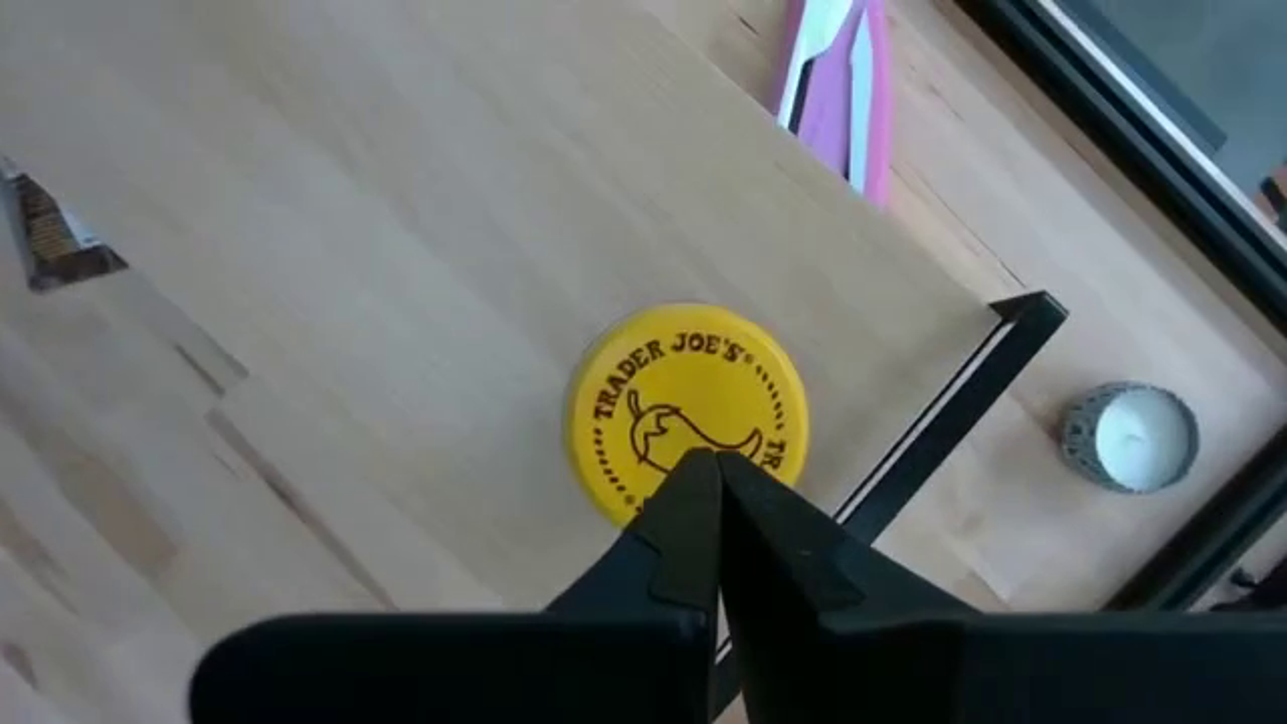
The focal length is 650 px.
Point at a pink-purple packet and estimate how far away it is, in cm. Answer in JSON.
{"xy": [845, 85], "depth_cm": 35.3}
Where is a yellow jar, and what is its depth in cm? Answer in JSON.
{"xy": [690, 415], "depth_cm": 12.7}
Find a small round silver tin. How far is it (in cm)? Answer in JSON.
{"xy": [1131, 435], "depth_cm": 35.4}
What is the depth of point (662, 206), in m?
0.236
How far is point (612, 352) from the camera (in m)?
0.126
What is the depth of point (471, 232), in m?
0.235
